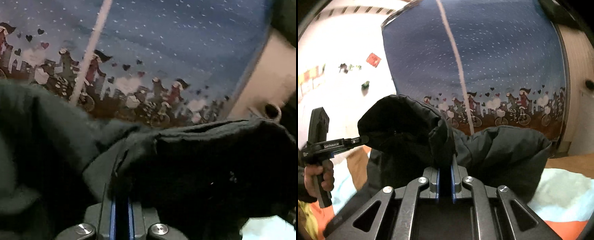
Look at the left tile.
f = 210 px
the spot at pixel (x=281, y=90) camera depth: 118 cm
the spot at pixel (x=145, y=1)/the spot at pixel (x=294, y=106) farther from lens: the spot at pixel (x=294, y=106)
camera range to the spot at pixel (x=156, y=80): 84 cm
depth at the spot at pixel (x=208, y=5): 74 cm
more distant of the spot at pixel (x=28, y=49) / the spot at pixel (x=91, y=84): the spot at pixel (x=91, y=84)
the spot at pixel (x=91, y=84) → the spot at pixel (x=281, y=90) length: 118 cm
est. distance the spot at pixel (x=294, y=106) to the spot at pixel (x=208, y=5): 92 cm
